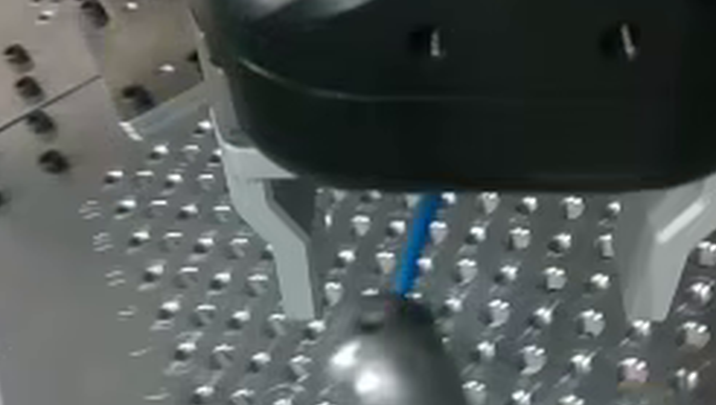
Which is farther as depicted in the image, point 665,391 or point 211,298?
point 211,298

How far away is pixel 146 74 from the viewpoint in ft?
1.283

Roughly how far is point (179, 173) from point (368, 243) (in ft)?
0.309

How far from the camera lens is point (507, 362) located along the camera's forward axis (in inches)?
9.89

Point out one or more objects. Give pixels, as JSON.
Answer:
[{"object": "blue cable", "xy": [414, 234]}, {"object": "metal post", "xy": [400, 368]}]

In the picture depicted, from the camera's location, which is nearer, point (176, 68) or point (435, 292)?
point (435, 292)

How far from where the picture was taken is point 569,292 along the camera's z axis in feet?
0.854

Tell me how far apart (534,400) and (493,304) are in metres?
0.036

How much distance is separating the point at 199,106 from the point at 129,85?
0.031m

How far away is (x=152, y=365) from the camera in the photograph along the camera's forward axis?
29.0 centimetres

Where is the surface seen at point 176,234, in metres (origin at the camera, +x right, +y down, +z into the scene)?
(-0.066, 0.012, 0.328)

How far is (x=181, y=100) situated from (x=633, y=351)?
0.217 m

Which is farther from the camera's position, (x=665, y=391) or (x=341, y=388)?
(x=341, y=388)

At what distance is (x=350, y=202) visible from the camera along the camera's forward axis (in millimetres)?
312

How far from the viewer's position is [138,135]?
37.3cm

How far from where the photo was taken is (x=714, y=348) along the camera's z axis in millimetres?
235

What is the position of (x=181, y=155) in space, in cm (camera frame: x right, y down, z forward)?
(-7.0, -1.8, 35.9)

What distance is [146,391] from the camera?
28.4 centimetres
